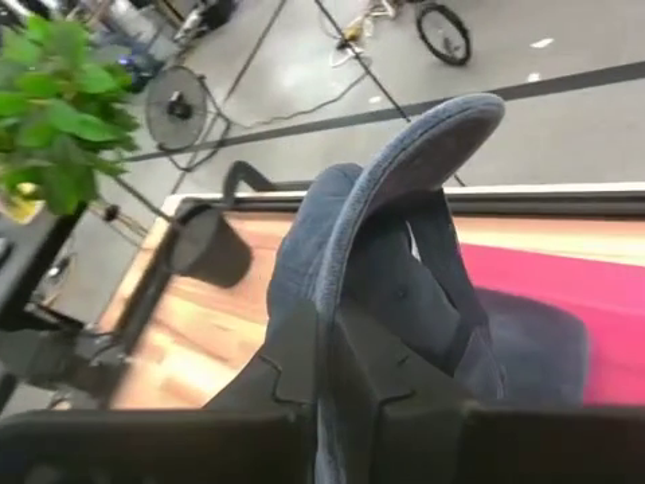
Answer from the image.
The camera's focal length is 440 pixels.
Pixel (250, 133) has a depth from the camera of 285.3 centimetres.
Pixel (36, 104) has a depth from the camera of 38.6 centimetres.
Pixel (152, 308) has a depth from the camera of 77.9 centimetres.
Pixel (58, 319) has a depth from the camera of 113.6 centimetres.
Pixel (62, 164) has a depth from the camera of 42.6 centimetres.
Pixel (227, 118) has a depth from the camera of 319.8 centimetres.
